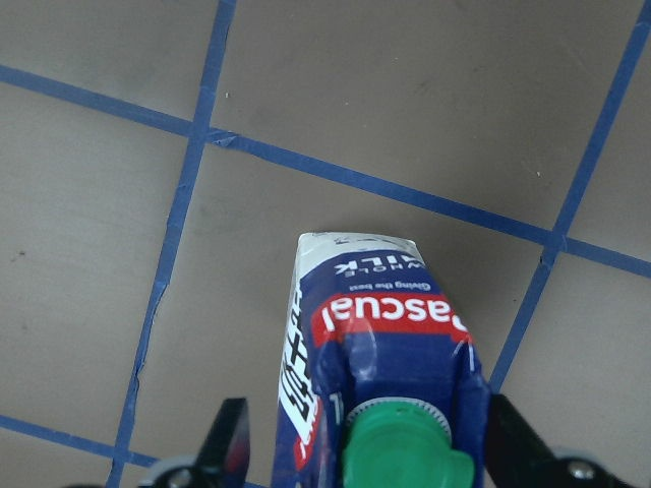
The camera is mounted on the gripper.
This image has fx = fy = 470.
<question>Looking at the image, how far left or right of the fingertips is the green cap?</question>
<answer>0.7 cm right</answer>
